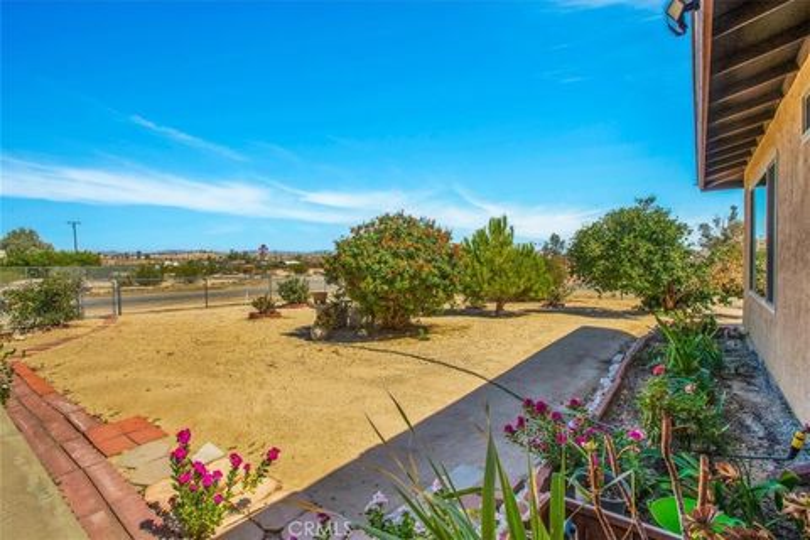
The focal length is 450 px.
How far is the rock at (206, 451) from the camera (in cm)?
347.5
